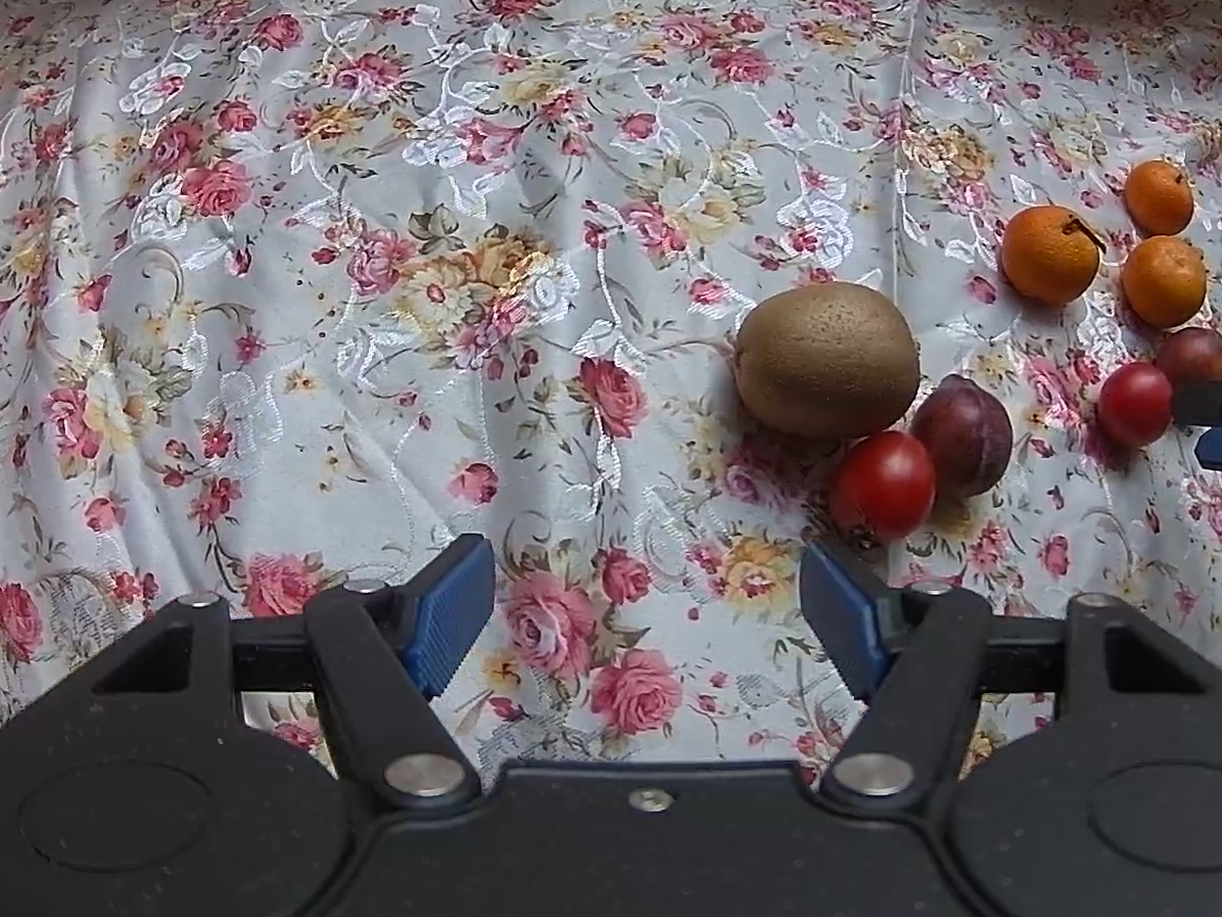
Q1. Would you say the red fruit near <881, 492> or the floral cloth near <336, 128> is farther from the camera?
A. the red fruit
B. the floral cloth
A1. B.

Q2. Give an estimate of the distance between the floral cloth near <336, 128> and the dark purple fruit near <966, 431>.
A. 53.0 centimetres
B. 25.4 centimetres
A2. B.

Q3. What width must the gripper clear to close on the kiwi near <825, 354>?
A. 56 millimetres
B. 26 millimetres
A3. A.

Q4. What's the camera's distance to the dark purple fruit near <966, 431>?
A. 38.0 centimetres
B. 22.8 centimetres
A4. B.

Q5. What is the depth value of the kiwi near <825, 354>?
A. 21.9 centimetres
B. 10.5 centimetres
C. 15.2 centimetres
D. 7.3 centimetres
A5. A.

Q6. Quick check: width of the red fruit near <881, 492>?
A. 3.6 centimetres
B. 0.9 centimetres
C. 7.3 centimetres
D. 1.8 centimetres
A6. A.

